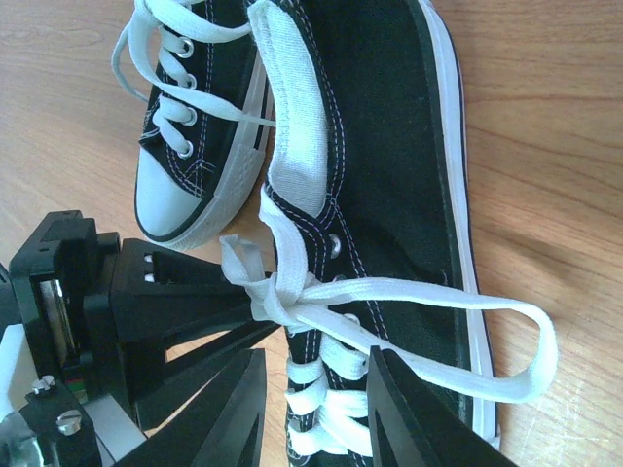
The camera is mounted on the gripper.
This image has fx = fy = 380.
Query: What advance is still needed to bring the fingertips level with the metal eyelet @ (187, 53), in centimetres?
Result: 13.3cm
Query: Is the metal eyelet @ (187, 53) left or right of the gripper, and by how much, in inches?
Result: 2.5in to the left
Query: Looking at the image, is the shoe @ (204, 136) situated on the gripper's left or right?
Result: Left
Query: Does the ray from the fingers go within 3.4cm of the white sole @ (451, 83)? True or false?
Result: False
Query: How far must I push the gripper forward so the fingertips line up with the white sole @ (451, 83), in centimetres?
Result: 7.3cm
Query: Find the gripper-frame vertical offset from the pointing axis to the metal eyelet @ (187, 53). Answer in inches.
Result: 2.8in up
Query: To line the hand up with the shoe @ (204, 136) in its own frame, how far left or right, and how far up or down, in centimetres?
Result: 5.8cm to the left, 3.2cm up
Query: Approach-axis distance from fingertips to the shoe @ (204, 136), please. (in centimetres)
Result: 12.3cm
